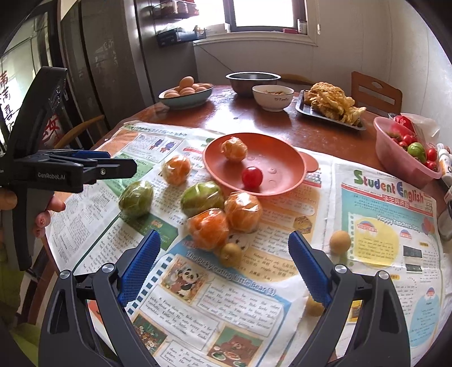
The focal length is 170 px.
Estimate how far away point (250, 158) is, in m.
0.278
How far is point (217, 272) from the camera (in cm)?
15.9
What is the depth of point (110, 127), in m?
1.028
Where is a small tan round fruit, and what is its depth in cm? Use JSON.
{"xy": [231, 255], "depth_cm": 15.2}
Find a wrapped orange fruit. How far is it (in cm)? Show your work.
Pixel: (208, 228)
Opposite edges: (202, 212), (218, 248)
Size in pixels = √((218 − 202)² + (248 − 212)²) = 39 px
Physical size ≈ 3.8 cm
Distance from the camera = focal length × physical size ÷ size in pixels = 170 × 3.8 ÷ 39 = 16.6 cm
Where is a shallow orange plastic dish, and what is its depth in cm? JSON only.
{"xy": [282, 158], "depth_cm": 26.0}
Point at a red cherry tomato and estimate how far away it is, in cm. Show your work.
Pixel: (252, 177)
Opposite edges: (241, 177), (262, 177)
Size in pixels = 262 − 241 = 21 px
Physical size ≈ 2.7 cm
Distance from the camera = focal length × physical size ÷ size in pixels = 170 × 2.7 ÷ 21 = 21.9 cm
